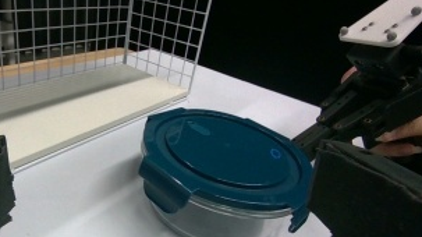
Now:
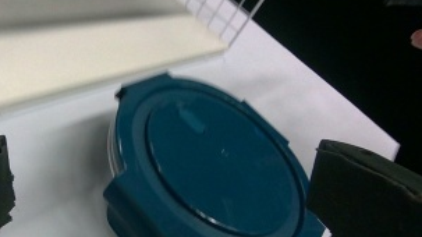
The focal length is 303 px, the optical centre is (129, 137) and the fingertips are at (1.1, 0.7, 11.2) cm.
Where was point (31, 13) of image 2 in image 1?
[21, 104]
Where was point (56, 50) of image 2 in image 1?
[45, 122]
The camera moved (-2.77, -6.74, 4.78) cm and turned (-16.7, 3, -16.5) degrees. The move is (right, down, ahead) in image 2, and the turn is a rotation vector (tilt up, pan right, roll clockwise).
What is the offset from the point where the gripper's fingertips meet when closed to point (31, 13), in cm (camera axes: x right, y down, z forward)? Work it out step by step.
Same point in image 1: (21, 104)
Lens distortion: small
Without the rotation = (21, 104) rotated by (16.7, -3, 16.5) degrees = (21, -28)
Disparity in y = -28 − 13 = -41 px
Pixels from centre = -28 − 137 = -165 px
Depth = (focal length × move down − pixels from centre × move ahead) ÷ disparity = (303 × (-6.74) − (-165) × 4.78) ÷ (-41) = (-2042.22 − (-788.7)) ÷ (-41) = -1253.52 ÷ (-41) = 30.6 cm
Right of the camera ≈ -10.0 cm
Down from the camera ≈ -12.6 cm
From the fingertips = (right, down, depth) − fingertips = (-10.0, -12.6, 30.6) − (1.1, 0.7, 11.2) = (-11.1, -13.3, 19.4) cm
Between the fingers? no
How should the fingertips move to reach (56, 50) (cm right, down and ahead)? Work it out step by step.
Same point in image 1: (45, 122)
Lens distortion: small
Without the rotation = (45, 122) rotated by (16.7, -3, 16.5) degrees = (43, 1)
Disparity in y = 1 − 50 = -49 px
Pixels from centre = 1 − 137 = -136 px
Depth = (focal length × move down − pixels from centre × move ahead) ÷ disparity = (303 × (-6.74) − (-136) × 4.78) ÷ (-49) = (-2042.22 − (-650.08)) ÷ (-49) = -1392.14 ÷ (-49) = 28.4 cm
Right of the camera = (x − centre x) × depth ÷ focal length = (56 − 129) × 28.4 ÷ 303 = -6.8 cm
Down from the camera = (y − centre y) × depth ÷ focal length = (50 − 137) × 28.4 ÷ 303 = -8.2 cm
From the fingertips = (right, down, depth) − fingertips = (-6.8, -8.2, 28.4) − (1.1, 0.7, 11.2) = (-7.9, -8.9, 17.2) cm
Between the fingers? no
